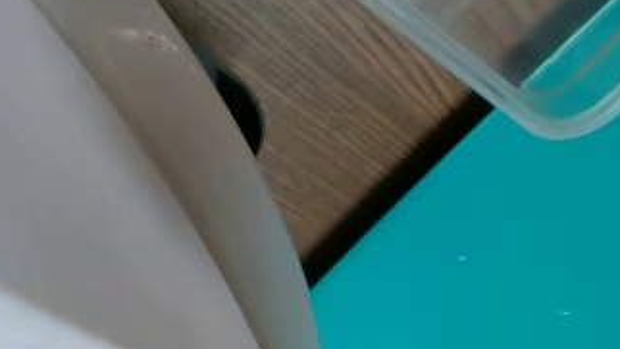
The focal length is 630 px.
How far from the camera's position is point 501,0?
253 millimetres

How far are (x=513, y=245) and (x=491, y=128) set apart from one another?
8.6 cm

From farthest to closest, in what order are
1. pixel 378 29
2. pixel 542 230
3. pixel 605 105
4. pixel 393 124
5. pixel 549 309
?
pixel 549 309 → pixel 542 230 → pixel 393 124 → pixel 378 29 → pixel 605 105

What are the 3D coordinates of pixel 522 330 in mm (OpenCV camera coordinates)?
(135, 99, 388)

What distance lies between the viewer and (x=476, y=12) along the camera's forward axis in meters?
0.25

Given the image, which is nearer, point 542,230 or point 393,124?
point 393,124

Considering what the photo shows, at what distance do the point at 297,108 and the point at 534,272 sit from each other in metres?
0.18

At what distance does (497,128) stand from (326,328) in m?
0.14

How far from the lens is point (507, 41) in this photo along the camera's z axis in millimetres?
264

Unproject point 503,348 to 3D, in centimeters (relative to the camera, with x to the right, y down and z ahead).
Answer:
(12.4, 11.1, 39.4)

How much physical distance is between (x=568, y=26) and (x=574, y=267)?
0.523ft

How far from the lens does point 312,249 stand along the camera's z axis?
1.012 ft

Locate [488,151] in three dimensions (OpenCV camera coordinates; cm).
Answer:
(8.4, -1.1, 29.2)

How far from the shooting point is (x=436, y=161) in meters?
0.30

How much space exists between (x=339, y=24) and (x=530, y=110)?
109 mm

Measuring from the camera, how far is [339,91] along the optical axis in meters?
0.26

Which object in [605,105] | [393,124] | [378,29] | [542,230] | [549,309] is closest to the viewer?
[605,105]

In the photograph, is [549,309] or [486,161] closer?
[486,161]

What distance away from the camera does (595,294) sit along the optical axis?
386 millimetres

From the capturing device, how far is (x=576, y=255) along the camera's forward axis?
358mm

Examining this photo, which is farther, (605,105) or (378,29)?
(378,29)

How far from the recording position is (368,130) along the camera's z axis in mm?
277

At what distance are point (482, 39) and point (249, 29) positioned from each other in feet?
0.32
